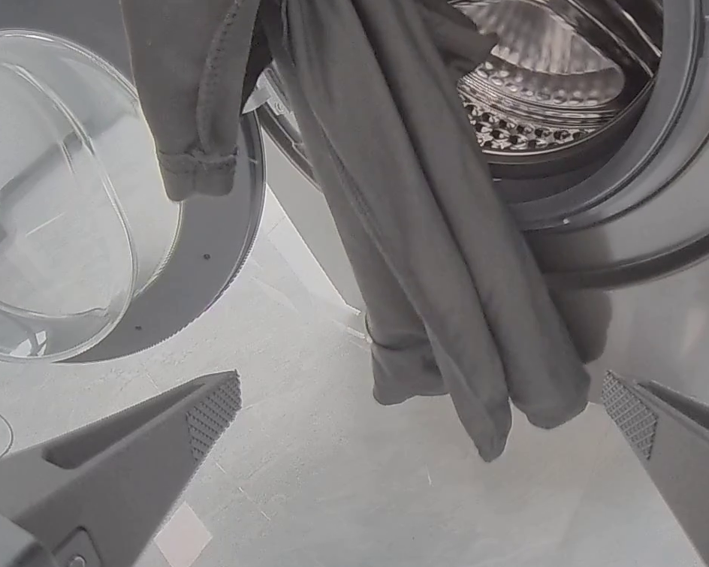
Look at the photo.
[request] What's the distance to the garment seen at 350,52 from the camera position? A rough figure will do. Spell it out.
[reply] six inches
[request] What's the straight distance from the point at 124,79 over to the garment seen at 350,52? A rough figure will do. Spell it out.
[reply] nine inches
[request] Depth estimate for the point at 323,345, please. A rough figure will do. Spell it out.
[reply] twenty-seven inches
